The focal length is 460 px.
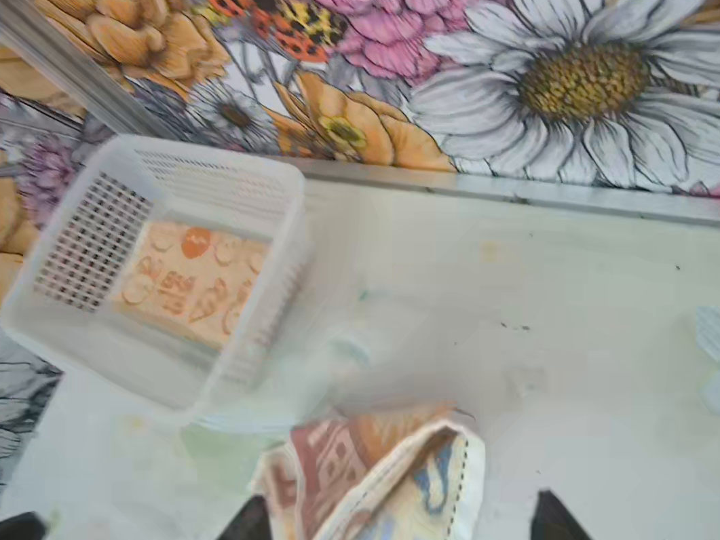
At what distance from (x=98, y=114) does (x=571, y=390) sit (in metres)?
0.708

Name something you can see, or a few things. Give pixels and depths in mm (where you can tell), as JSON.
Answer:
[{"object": "striped towel", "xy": [383, 505]}, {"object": "folded orange towel", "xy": [192, 279], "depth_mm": 599}]

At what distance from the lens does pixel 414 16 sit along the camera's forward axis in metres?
0.374

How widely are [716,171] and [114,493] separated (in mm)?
703

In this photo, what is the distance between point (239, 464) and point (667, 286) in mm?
457

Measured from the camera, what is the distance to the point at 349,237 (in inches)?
21.91

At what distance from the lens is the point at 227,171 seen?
555 mm

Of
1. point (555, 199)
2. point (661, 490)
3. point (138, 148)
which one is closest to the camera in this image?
point (661, 490)

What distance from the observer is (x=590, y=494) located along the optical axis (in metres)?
0.363

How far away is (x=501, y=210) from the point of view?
0.489 meters

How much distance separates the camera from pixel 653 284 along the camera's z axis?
0.399 metres

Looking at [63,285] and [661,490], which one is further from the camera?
[63,285]

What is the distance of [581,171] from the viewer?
1.520 ft

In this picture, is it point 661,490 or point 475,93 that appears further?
point 475,93

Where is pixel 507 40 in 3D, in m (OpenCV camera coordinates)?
(0.121, -0.174, 0.357)

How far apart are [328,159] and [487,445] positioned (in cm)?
40.9

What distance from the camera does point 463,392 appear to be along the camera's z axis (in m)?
0.434

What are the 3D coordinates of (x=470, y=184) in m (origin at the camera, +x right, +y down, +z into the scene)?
(0.134, -0.095, 0.531)
